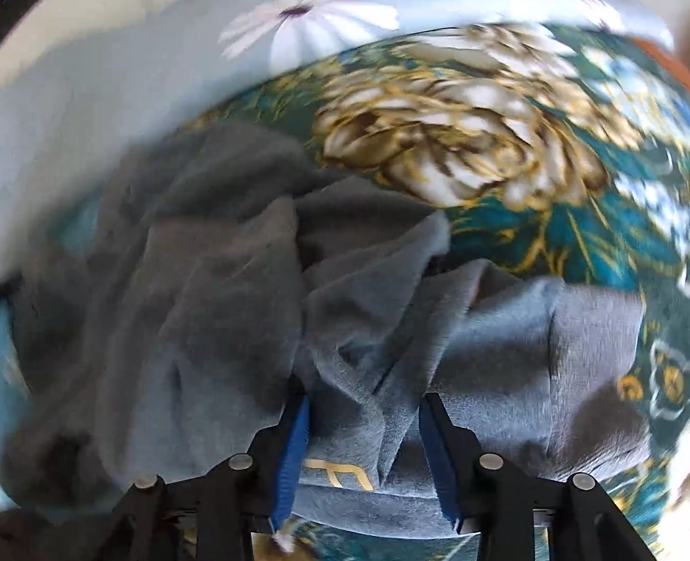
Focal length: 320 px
3D dist pixel (573, 494) to the grey garment located at (238, 294): 12 cm.
more distant: the grey garment located at (238, 294) or pixel (273, 505): The grey garment located at (238, 294).
pixel (610, 465) behind pixel (573, 494) (depth): 4 cm.
pixel (481, 486) ↔ pixel (273, 505) distance: 5 cm.
proximity winner pixel (398, 331) vs pixel (457, 183): Pixel (398, 331).
pixel (601, 463) distance from lens: 9 cm.
pixel (481, 486) depth: 6 cm.
